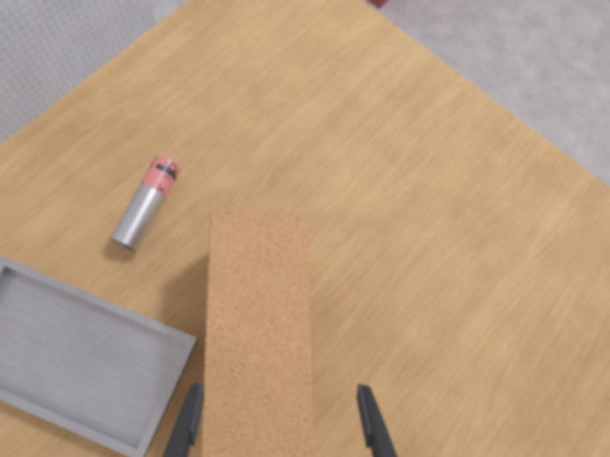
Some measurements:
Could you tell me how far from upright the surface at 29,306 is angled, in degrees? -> 90°
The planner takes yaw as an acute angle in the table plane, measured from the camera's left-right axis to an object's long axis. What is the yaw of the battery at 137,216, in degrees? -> 69°
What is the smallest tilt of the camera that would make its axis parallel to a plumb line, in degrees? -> 21°
